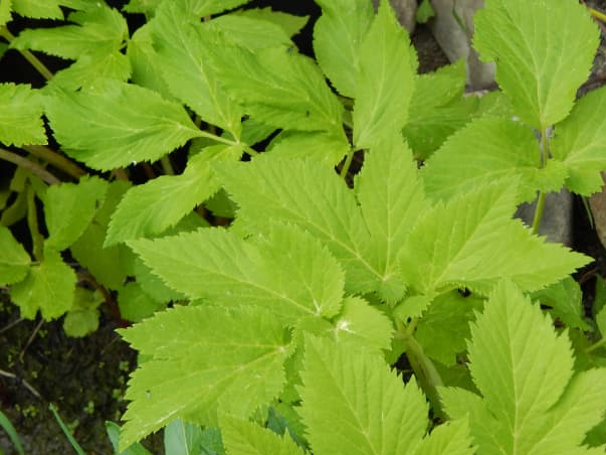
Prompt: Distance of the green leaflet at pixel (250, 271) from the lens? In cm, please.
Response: Roughly 45 cm

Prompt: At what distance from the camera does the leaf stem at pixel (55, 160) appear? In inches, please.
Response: Roughly 26 in

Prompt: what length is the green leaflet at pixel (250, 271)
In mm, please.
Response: Roughly 85 mm

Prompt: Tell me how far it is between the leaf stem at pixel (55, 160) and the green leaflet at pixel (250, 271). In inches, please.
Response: Roughly 10 in

